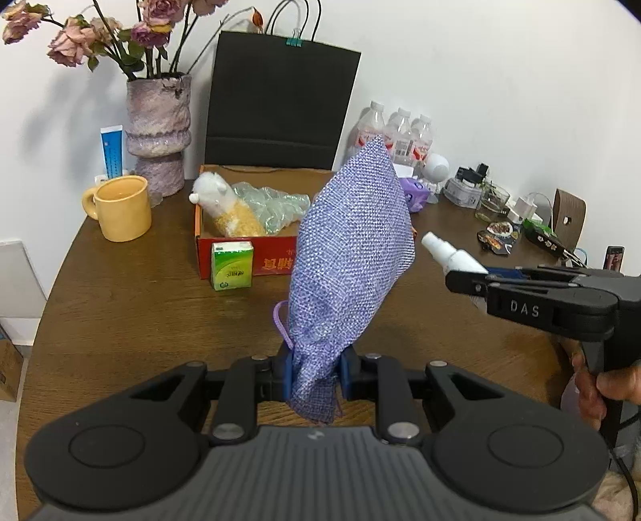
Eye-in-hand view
(1) how far away is the red cardboard box at (275, 262) from the yellow mug at (121, 209)
Measure in inches. Tell me briefly.
Solution: ~10.0 in
(2) How far off is the black paper bag at (280, 100) from whoever took this picture? Measure in inches. Answer in a sentence.
Solution: The camera is 18.6 in from the black paper bag at (280, 100).
(3) I want to know how far the purple woven pouch at (353, 256) is from the camera. Measure in inches. Tell me briefly.
Solution: Looks like 5.1 in.
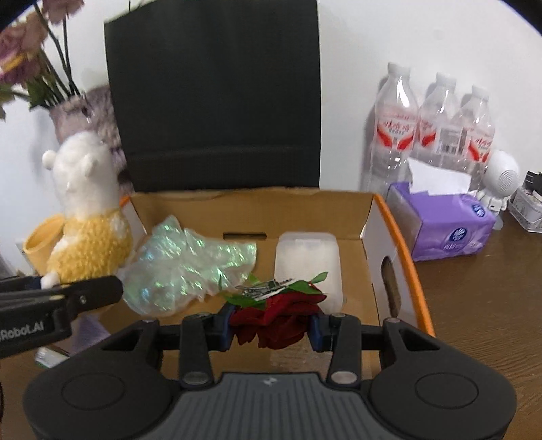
(4) how far away is the purple tissue pack at (451, 230) from the crumpled iridescent plastic bag at (183, 267)
Measure in inches. Tell me briefly.
Solution: ~12.0 in
(5) How far off is the purple tissue pack at (451, 230) from whoever took this picture? Measure in inches. Answer in a sentence.
Solution: The camera is 9.7 in from the purple tissue pack at (451, 230).
(6) I want to know how far the translucent white container at (307, 264) is from the camera. Measure in inches. Tell me briefly.
Solution: Looks like 9.2 in.
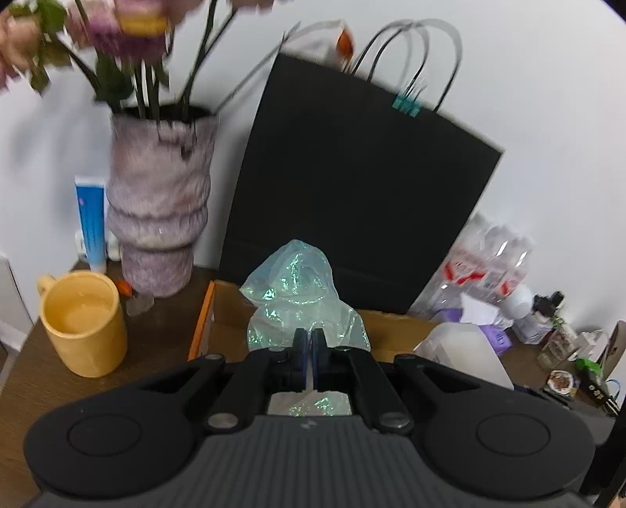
(7) how far away is the surface at (246, 319) from the blue tube at (92, 223)
Measure in inches. Tell me briefly.
Solution: ~9.7 in
(8) How far off is the yellow mug at (84, 321) from whoever took this picture? Measure in inches. Answer in a sentence.
Solution: The camera is 10.5 in from the yellow mug at (84, 321).
(9) I want to know how far the frosted box at (466, 352) is from the camera. Measure in inches. Tell me briefly.
Solution: Looks like 8.3 in.
